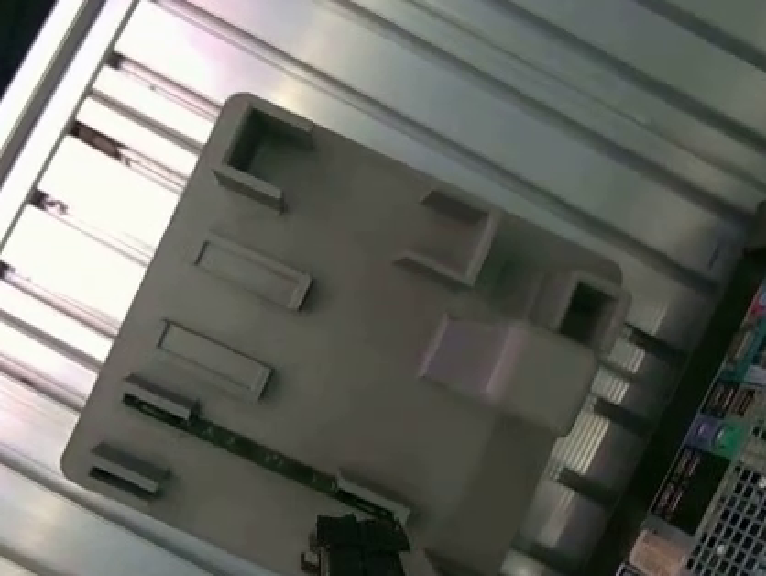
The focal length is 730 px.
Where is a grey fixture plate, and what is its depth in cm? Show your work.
Position in the image: (334, 318)
Edges: (143, 281), (546, 467)
Span in pixels = sqrt((546 - 143)^2 + (467 - 281)^2) = 444 px
Real span: about 21.7 cm
Distance from the camera = focal length * real span / span in pixels = 730 * 21.7 / 444 = 35.7 cm
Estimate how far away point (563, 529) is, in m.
0.361
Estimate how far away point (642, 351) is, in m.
0.365
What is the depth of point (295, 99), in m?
0.367
